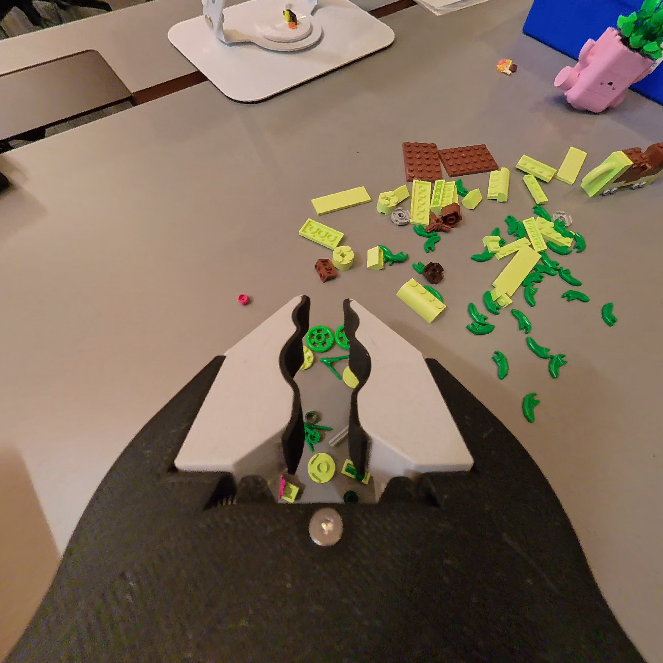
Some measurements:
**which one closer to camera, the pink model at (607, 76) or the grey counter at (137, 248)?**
The grey counter is nearer the lens.

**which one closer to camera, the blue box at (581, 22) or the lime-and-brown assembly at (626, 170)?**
The lime-and-brown assembly is nearer the lens.

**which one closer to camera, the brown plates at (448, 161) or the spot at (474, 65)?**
The brown plates at (448, 161) is nearer the lens.

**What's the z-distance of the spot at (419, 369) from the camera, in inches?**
Somewhere near 3.6in.

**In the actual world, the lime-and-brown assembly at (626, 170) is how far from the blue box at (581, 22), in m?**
Best guess: 0.229m.

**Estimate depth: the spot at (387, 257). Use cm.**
Roughly 21.9cm.

